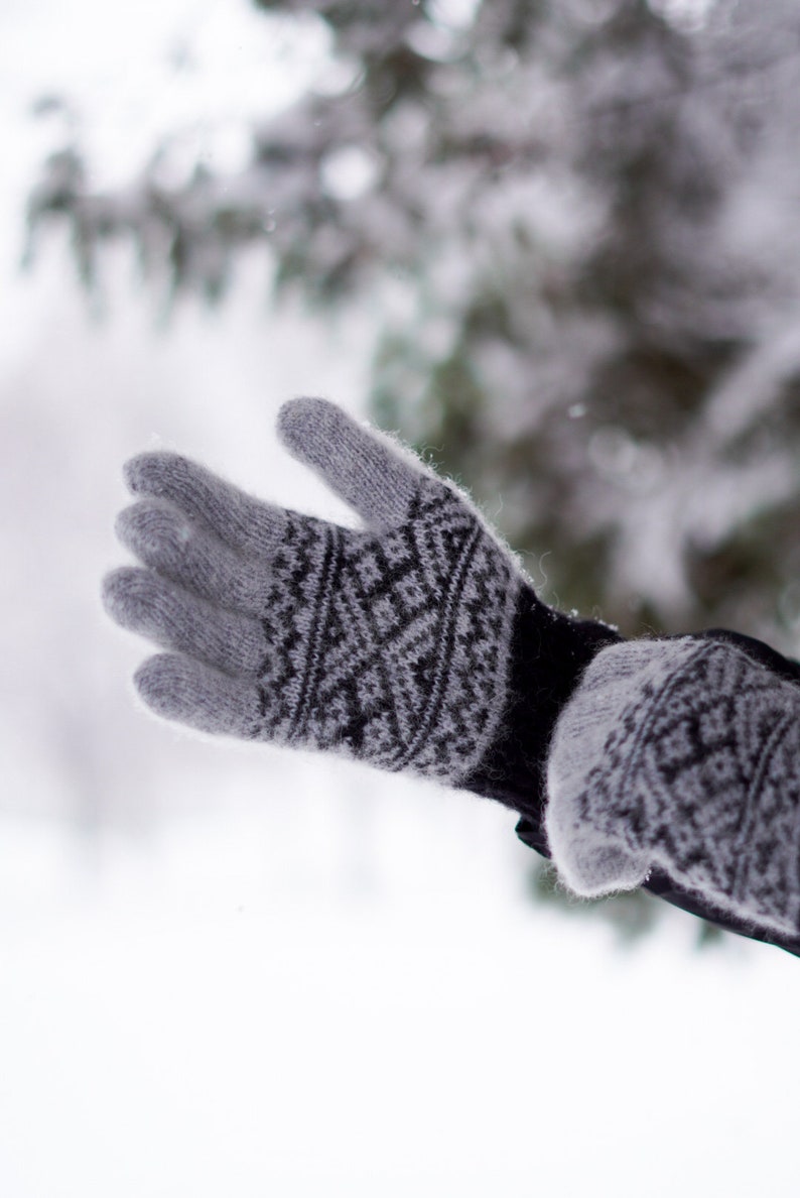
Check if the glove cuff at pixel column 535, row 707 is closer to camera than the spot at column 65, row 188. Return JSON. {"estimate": true}
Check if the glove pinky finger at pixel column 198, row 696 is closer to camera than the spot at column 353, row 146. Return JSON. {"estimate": true}
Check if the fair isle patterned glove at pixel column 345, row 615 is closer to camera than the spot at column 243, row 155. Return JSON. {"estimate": true}
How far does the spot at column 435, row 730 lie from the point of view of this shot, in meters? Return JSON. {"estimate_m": 0.579}
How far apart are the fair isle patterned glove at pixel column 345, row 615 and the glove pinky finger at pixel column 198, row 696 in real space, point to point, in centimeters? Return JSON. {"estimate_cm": 7.7}
